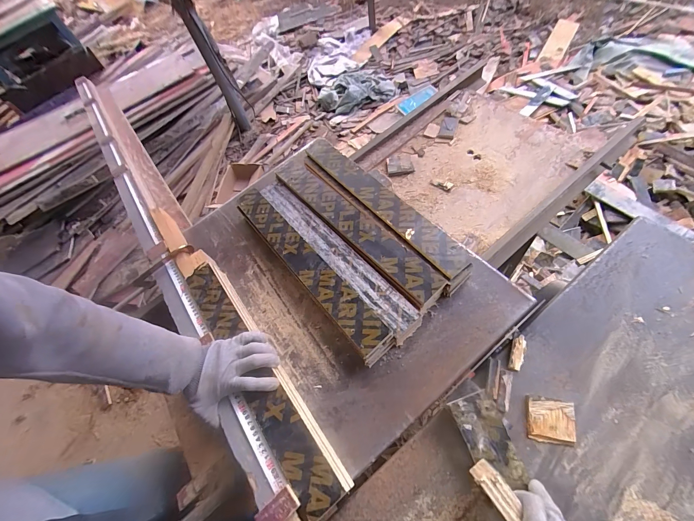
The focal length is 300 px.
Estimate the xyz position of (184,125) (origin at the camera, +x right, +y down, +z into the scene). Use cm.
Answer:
(-99.9, -82.8, 183.8)

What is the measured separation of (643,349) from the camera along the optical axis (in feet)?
1.590

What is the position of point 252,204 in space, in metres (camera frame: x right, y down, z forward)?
(-0.233, -0.137, 0.732)

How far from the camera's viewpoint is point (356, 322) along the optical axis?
0.541m

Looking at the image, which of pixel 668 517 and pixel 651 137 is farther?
pixel 651 137

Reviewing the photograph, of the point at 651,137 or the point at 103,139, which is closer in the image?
the point at 103,139

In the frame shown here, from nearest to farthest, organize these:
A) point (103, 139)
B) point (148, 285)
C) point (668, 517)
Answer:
point (668, 517), point (148, 285), point (103, 139)

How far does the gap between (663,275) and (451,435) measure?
471 mm

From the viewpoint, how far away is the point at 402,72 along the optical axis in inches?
82.84

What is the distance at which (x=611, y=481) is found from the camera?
42.2 cm

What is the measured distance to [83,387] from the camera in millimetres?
1499

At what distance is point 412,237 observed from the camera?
606mm

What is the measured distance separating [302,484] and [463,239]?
58.9 cm

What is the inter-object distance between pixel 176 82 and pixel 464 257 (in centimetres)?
214.7

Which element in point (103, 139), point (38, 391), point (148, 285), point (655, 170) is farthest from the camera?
point (38, 391)

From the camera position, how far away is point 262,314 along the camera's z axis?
64.9 centimetres

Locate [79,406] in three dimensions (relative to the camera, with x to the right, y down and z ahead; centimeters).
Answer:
(-128.2, 70.1, 143.0)

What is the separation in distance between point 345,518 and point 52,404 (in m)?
1.740

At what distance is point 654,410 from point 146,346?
0.759m

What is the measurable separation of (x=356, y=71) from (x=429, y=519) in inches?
95.10

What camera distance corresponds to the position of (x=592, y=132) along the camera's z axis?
1.243 m

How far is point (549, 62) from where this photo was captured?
1.974 metres

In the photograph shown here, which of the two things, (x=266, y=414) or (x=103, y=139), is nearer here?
(x=266, y=414)
